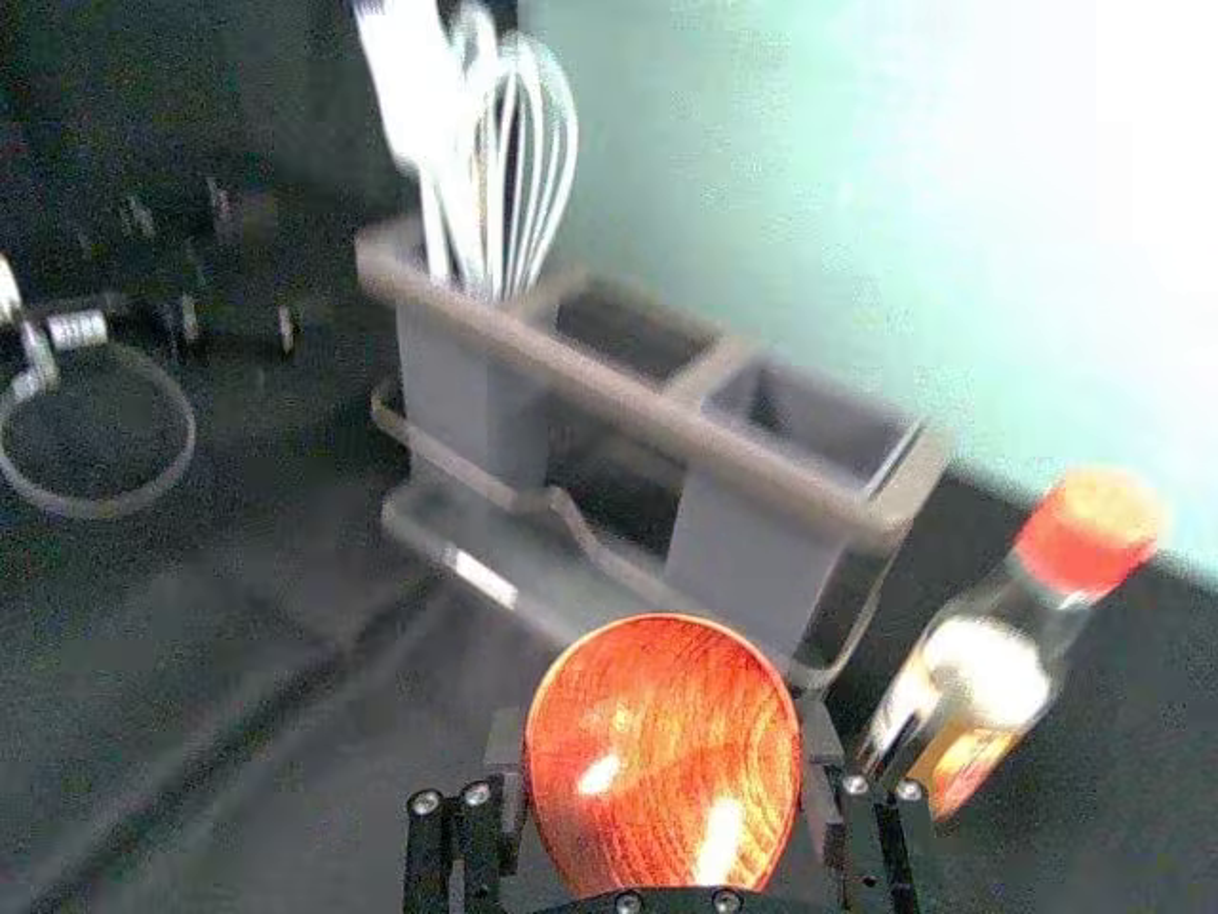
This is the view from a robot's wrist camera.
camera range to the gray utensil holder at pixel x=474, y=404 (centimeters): 31.7
